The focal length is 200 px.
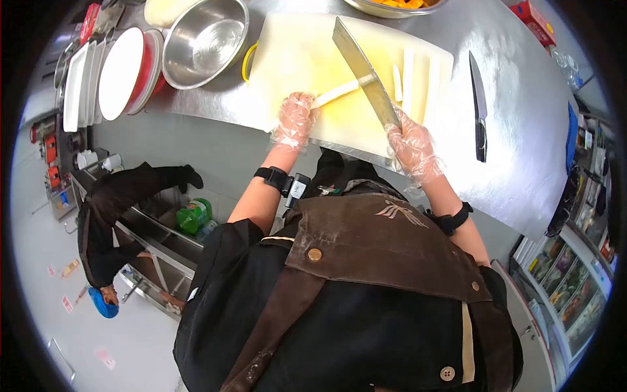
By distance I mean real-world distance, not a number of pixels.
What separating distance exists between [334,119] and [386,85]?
0.149 m

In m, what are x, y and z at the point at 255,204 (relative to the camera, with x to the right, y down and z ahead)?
(-0.103, 0.003, 0.326)

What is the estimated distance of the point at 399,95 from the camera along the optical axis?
14.71 inches

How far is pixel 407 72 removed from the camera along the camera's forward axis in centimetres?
34.6

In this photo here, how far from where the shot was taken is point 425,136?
265 mm

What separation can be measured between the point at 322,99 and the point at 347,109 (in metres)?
0.059

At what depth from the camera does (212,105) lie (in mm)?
448

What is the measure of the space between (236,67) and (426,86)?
460mm

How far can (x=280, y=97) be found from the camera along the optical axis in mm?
419

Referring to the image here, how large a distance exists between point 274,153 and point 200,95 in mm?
327

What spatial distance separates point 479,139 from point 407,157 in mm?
339

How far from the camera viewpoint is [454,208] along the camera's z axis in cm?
26.2

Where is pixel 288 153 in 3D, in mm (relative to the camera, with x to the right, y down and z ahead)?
(-56, -97, 381)

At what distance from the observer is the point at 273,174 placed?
14.10 inches

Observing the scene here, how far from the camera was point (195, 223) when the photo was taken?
1349 mm

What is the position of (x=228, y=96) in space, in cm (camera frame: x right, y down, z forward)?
(-23.0, -27.6, 43.4)

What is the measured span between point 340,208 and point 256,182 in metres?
0.182

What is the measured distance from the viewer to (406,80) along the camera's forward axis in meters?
0.354
